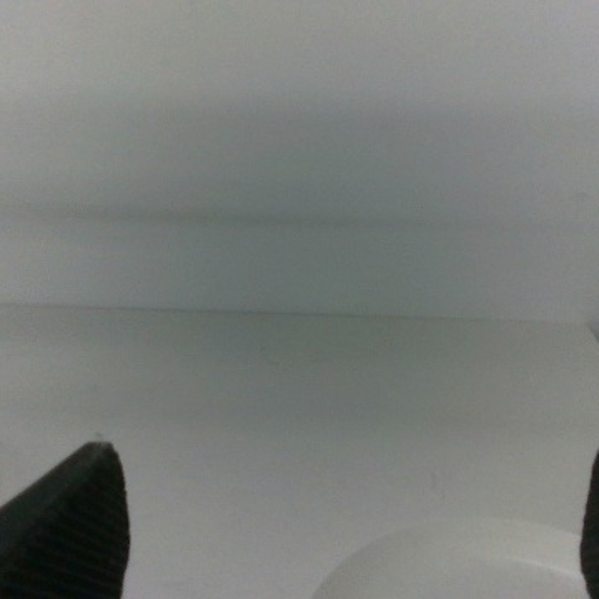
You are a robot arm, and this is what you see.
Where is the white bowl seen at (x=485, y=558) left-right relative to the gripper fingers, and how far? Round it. Right: 0.08 m
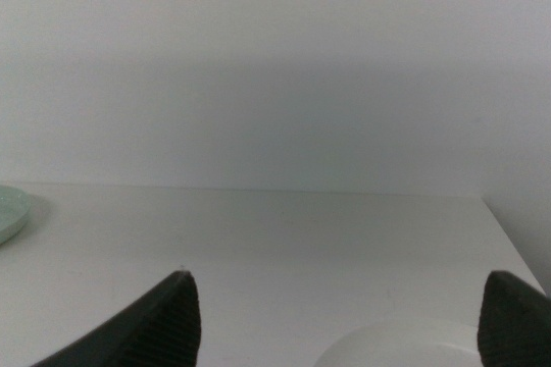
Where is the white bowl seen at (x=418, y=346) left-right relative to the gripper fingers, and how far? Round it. Right: 0.07 m
